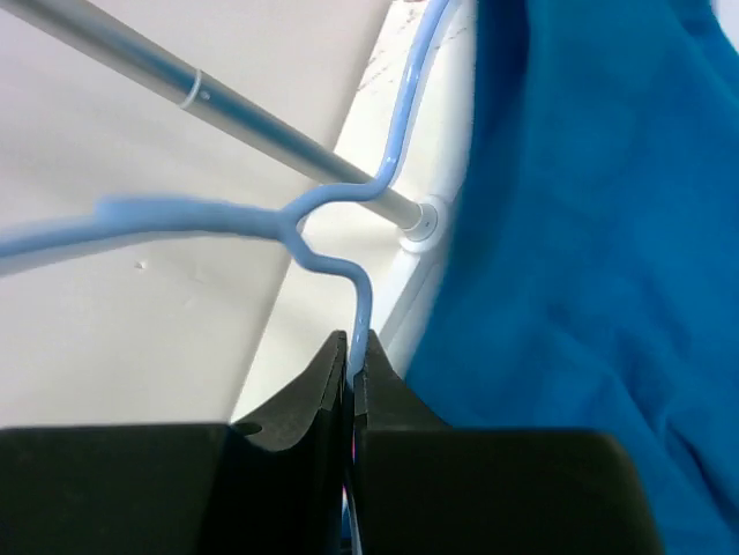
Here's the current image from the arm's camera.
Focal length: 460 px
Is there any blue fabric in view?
Yes, there is blue fabric on the right side of the picture.
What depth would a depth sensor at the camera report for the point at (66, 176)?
16.4 inches
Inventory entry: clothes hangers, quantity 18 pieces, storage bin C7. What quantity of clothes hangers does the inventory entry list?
The entry lists 18 pieces.
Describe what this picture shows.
A dark gripper holds a light blue hanger near a metal rod, with blue cloth on the right and pale surfaces behind.
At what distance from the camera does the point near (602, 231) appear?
11.8 inches
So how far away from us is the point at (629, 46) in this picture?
12.5 inches
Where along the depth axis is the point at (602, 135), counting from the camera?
12.4 inches
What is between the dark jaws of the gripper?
Part of a light blue hanger is between the gripper's dark jaws.
